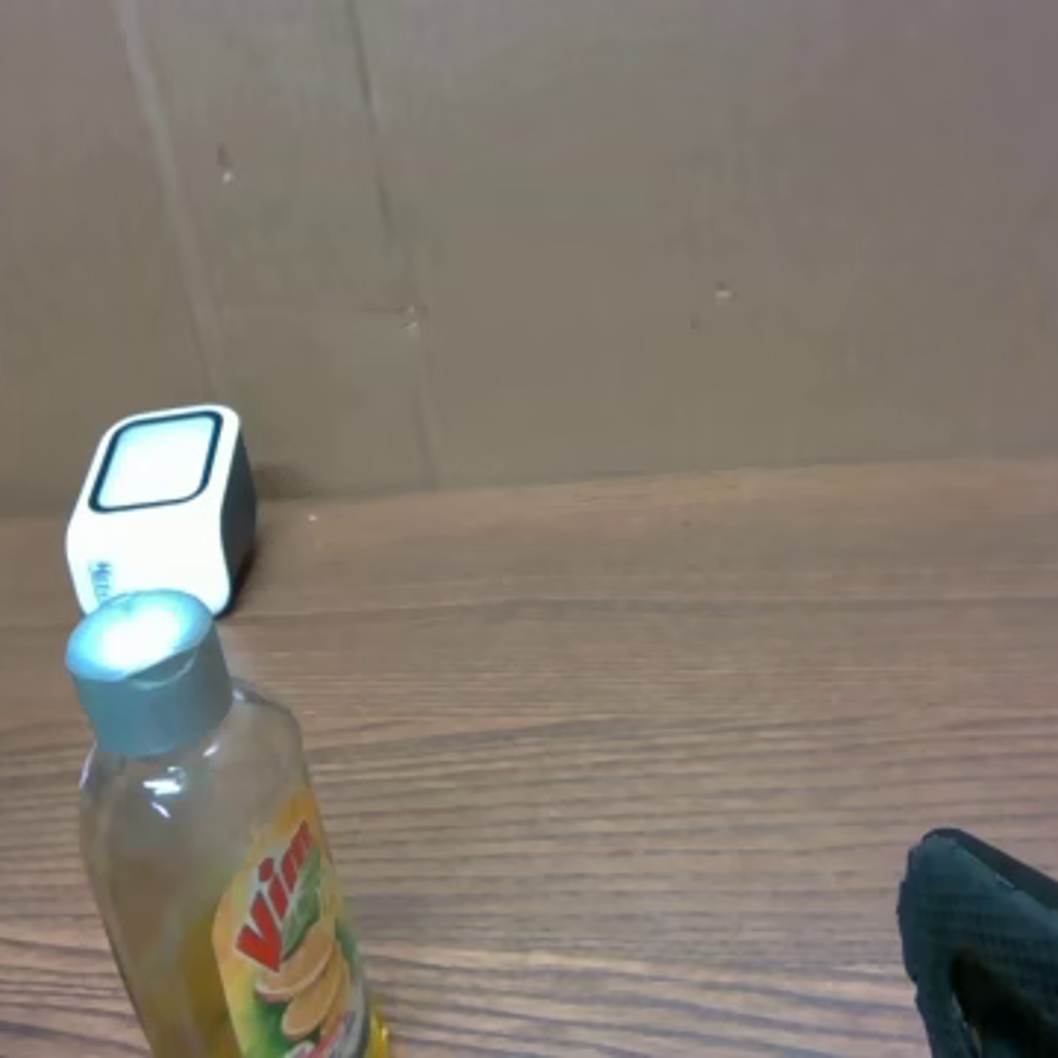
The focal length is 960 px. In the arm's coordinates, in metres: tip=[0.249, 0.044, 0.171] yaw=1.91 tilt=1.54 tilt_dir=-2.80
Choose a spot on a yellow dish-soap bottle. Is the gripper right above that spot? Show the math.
Yellow dish-soap bottle: at (204, 827)
Spot straight below the gripper: below the picture
Gap right in the picture ≈ -0.067 m
Gap up in the picture ≈ 0.089 m
Picture right, in the arm's axes = (cos(yaw), sin(yaw)) = (cos(1.91), sin(1.91)) = (-0.333, 0.943)
Picture up, in the arm's axes = (-sin(yaw), cos(yaw)) = (-0.943, -0.333)
Move = gap right · picture right + gap up · picture up = -0.067 · (-0.333, 0.943) + 0.089 · (-0.943, -0.333) = (-0.062, -0.093) m
Goal = tip + move = (0.249, 0.044) + (-0.062, -0.093) = (0.187, -0.049) m
Length of the move = √((-0.062)² + (-0.093)²) = 0.112 m
Lined up (within 0.02 m)? 0.112 ≥ 0.02, so no
